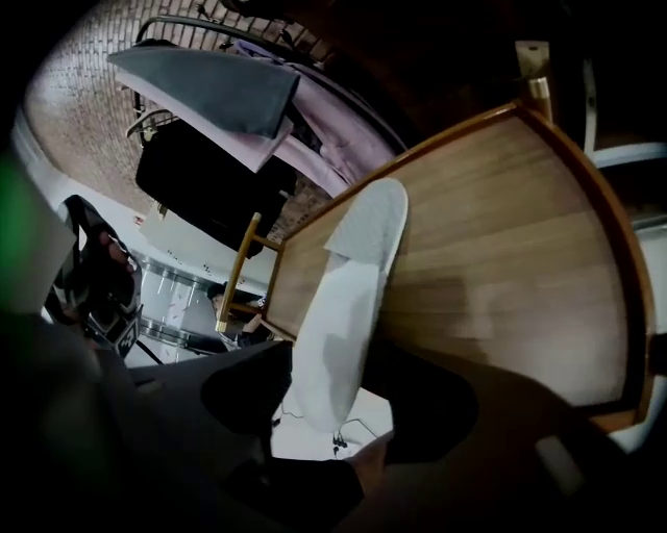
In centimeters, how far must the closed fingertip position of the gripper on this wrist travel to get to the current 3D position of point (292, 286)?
28.0

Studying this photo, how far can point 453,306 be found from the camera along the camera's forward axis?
0.358 ft

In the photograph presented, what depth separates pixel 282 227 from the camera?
1370 millimetres

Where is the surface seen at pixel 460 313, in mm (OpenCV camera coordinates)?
(99, 39, 103)

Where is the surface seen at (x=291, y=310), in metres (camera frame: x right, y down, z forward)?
(-0.097, 0.100, 0.334)

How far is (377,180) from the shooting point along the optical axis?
21.9 cm

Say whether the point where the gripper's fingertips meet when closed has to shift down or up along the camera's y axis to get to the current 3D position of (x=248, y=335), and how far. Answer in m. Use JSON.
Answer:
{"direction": "down", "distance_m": 0.679}

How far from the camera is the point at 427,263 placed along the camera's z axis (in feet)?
0.457

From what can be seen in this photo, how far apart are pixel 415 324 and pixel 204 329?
9.688 feet

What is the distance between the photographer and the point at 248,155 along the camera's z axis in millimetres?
252

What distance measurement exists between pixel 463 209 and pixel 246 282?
82.67 inches

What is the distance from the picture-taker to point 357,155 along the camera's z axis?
311 millimetres

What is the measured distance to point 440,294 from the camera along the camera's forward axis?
0.398ft

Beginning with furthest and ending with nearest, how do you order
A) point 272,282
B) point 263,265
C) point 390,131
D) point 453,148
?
point 263,265, point 272,282, point 390,131, point 453,148

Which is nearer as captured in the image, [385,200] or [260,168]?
[385,200]

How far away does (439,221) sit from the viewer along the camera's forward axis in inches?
5.51

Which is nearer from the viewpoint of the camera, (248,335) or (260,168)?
(260,168)

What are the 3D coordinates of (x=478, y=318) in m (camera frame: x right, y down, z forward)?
(0.108, 0.039, 0.091)

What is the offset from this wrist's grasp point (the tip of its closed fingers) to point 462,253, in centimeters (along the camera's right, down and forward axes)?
(11.7, -6.4, 0.8)

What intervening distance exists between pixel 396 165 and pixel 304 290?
10.96 inches

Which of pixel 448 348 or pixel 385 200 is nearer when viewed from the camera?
pixel 448 348

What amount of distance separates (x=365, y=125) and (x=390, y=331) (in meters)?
0.378

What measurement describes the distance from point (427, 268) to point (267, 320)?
0.442 metres

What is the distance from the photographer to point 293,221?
50.53 inches

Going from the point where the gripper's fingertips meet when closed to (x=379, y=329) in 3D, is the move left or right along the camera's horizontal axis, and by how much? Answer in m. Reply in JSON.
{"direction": "right", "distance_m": 0.054}

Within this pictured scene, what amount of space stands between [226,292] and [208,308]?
7.844 feet

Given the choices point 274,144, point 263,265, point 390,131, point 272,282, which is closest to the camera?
point 274,144
